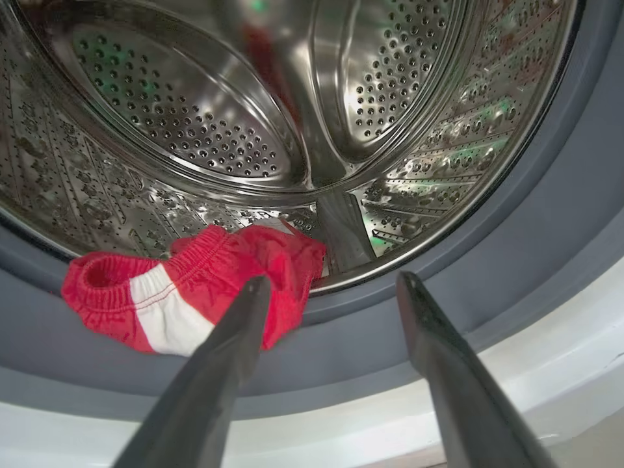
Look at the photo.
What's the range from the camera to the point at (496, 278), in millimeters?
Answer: Maybe 156 mm.
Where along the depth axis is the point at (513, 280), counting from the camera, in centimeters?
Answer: That's 14.7 cm.
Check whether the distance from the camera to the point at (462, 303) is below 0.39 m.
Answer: Yes
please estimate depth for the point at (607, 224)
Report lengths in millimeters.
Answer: Looks like 110 mm.
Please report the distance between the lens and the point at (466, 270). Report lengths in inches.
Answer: 6.9 in or so.
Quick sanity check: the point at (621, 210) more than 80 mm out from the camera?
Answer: Yes
